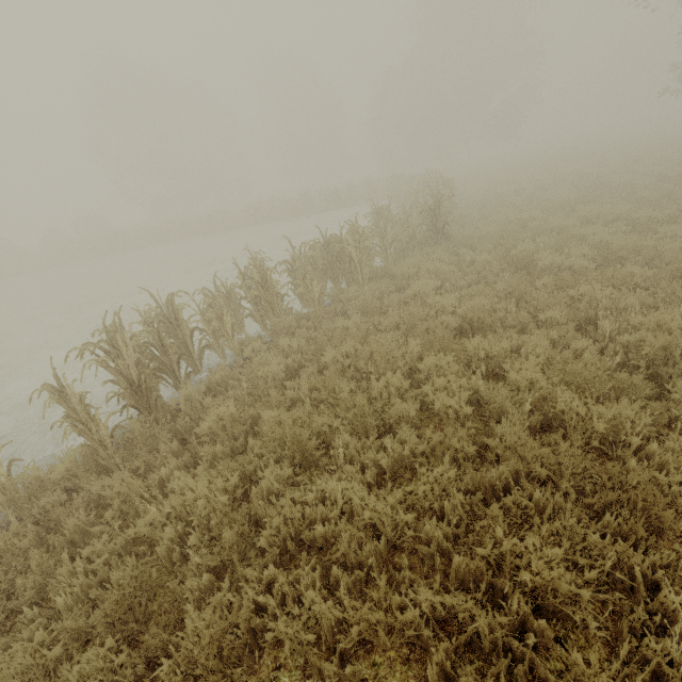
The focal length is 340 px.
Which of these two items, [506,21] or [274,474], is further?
[506,21]

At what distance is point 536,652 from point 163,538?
11.3 ft

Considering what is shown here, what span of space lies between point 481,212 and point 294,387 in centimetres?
1205

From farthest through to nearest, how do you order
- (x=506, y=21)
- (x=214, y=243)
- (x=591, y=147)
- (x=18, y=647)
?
(x=506, y=21) > (x=591, y=147) > (x=214, y=243) > (x=18, y=647)

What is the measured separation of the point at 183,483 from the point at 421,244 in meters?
10.2

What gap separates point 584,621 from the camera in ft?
8.27

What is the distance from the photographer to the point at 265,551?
3.35m

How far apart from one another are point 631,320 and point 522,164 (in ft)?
98.8

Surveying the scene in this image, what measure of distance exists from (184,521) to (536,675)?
3.45m

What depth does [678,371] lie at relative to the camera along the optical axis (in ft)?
14.2

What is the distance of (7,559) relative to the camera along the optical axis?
3.64m

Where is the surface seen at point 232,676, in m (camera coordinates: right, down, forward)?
(-0.83, 2.56, 2.60)

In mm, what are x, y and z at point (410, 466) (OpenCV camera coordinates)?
(856, 1536, 4184)

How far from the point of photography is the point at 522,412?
425 centimetres

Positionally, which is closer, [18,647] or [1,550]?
[18,647]

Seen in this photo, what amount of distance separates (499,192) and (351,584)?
1843 cm

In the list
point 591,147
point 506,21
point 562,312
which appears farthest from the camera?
point 506,21

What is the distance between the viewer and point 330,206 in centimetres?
2744

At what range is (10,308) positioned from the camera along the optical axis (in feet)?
60.2

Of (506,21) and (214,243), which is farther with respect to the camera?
(506,21)

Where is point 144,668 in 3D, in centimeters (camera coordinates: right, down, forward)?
(-157, 262, 273)

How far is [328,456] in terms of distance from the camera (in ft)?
14.9
